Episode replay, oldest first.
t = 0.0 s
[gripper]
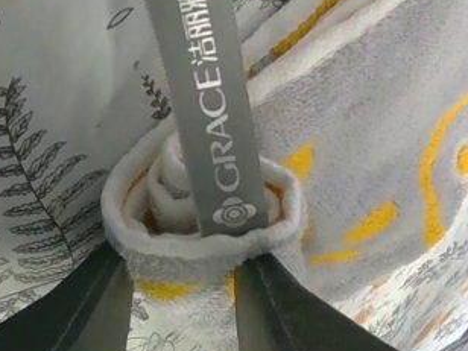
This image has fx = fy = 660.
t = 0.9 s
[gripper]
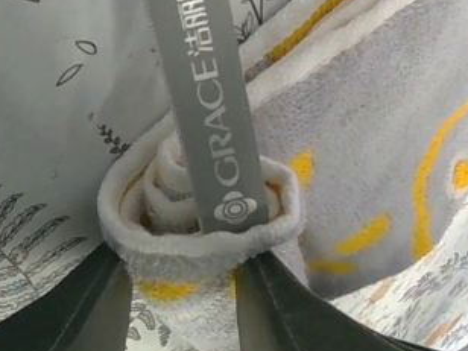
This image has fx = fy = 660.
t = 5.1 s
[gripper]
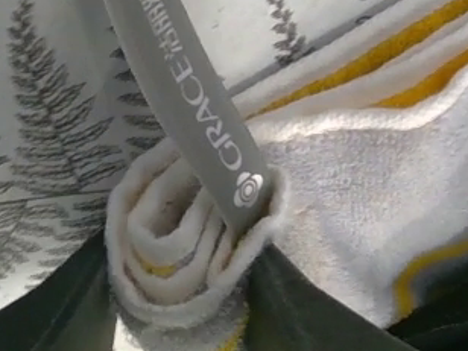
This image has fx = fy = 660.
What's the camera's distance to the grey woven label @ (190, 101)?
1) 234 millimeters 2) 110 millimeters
2

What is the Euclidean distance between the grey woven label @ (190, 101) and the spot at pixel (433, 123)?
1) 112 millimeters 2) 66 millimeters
2

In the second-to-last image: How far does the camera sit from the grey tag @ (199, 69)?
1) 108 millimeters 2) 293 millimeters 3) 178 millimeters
1

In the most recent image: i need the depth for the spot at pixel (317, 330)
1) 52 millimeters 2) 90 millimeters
2

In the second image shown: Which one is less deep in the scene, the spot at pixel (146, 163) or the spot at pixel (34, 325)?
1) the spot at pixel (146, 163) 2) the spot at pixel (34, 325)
2

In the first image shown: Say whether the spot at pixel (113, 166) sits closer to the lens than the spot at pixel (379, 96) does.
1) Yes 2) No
1

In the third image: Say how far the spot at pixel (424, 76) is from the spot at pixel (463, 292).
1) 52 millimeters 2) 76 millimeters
2

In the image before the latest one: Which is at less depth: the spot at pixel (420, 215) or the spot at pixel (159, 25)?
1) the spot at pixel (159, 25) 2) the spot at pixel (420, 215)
1

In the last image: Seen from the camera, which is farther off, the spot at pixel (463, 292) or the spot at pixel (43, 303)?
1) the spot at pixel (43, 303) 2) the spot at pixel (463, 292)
2

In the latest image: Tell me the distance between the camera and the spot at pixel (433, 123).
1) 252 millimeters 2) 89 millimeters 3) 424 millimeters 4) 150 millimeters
4

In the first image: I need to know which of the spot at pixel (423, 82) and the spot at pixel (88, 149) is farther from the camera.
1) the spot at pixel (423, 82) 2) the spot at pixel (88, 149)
1

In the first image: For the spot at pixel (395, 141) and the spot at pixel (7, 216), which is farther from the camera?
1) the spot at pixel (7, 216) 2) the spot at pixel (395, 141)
2

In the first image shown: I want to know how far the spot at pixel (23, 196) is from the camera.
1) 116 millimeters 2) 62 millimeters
1

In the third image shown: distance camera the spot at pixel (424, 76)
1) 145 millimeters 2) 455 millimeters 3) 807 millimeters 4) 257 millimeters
1

